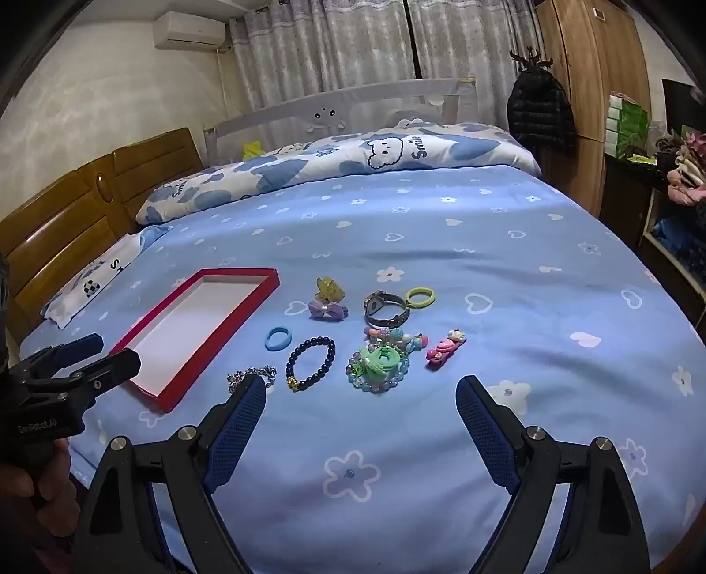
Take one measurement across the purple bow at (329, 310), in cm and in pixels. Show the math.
Real span ≈ 5.6 cm
Endpoints: (308, 308), (348, 312)
Apparent span = √((348 - 308)² + (312 - 308)²) = 40 px
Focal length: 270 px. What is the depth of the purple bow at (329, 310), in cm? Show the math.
Depth = focal length · real span / apparent span = 270 · 5.6 / 40 = 37.8 cm
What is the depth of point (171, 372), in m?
0.32
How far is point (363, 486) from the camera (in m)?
0.18
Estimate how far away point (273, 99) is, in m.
1.88
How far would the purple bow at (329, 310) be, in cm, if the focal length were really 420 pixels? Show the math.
Depth = focal length · real span / apparent span = 420 · 5.6 / 40 = 58.8 cm
